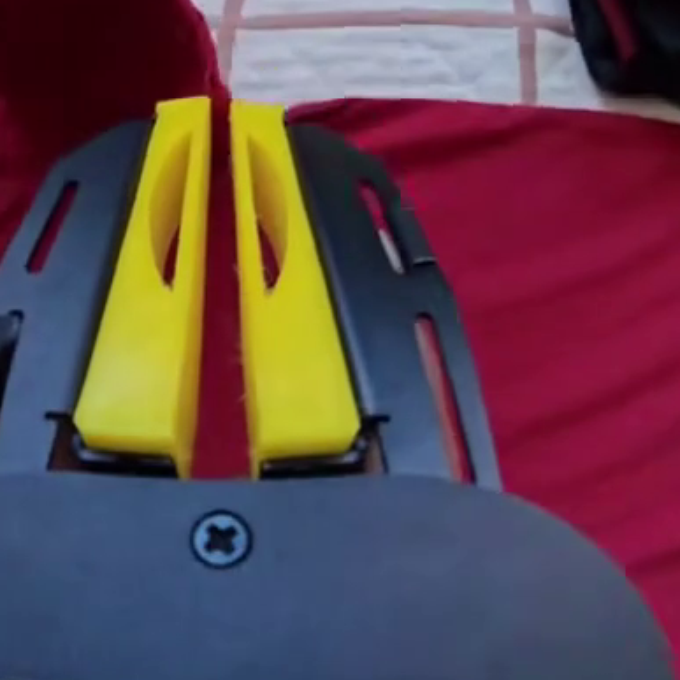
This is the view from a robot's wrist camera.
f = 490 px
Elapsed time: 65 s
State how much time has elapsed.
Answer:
The elapsed time is 65 s.
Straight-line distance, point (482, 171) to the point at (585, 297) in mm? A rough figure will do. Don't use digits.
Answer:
One hundred millimetres
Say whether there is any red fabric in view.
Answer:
Yes, there is red fabric.
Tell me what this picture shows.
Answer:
A dark gripper with two yellow fingers is held over red fabric, with a white checked cloth and a dark item behind it.
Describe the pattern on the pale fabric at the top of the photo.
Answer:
It has pinkish lines crossing to form large checks on a white background.
